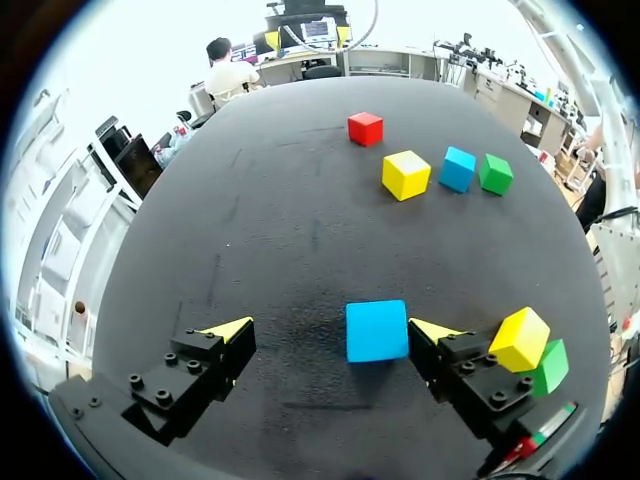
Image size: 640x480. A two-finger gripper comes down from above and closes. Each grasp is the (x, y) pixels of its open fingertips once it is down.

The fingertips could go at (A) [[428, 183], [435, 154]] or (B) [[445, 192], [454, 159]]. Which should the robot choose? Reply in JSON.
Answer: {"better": "B", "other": "slips"}

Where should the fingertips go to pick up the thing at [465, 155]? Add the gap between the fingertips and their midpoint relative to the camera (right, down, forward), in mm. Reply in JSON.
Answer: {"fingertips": [[432, 166], [477, 186]], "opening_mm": 53, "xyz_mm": [127, -70, 179]}

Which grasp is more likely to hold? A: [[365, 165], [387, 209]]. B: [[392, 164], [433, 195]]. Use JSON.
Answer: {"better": "B", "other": "slips"}

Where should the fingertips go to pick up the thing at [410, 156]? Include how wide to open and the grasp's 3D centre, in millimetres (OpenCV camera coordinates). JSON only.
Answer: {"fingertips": [[373, 163], [429, 209]], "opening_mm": 75, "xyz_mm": [63, -55, 177]}

